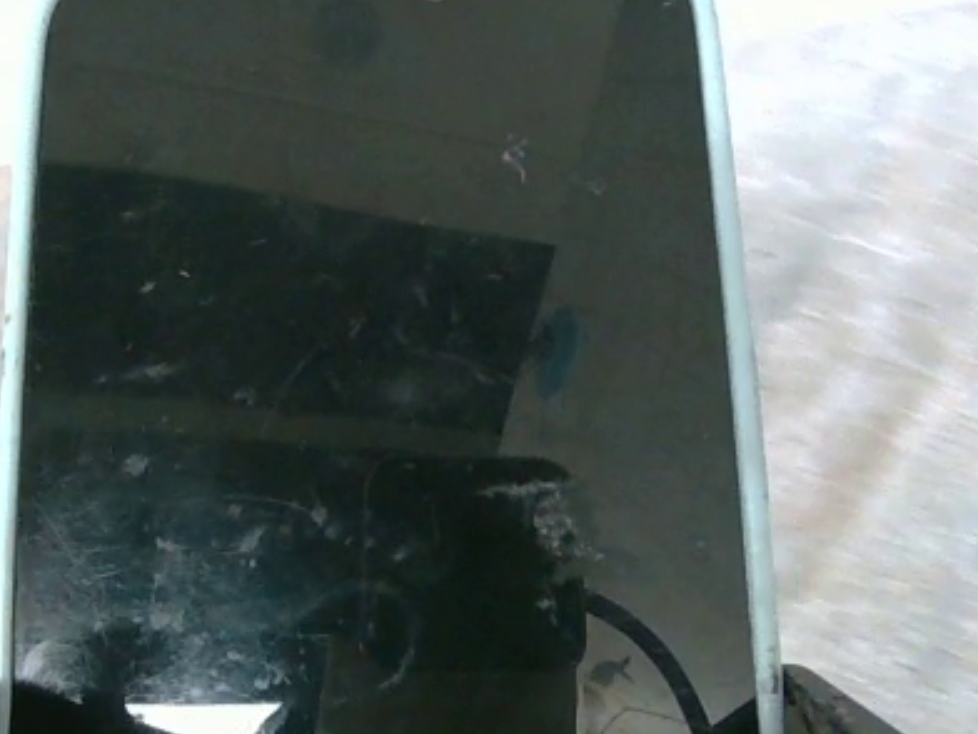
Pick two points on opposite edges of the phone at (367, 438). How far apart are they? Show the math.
Physical size ≈ 7.3 cm
Endpoints: (1, 438), (759, 438)
Size in pixels = 759 - 1 = 758 px
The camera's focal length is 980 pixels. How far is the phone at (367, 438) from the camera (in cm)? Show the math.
Depth = focal length * physical size / size in pixels = 980 * 7.3 / 758 = 9.4 cm
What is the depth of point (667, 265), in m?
0.097
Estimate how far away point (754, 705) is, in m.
0.087
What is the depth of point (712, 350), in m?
0.095
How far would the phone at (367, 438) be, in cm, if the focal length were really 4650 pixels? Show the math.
Depth = focal length * physical size / size in pixels = 4650 * 7.3 / 758 = 44.8 cm
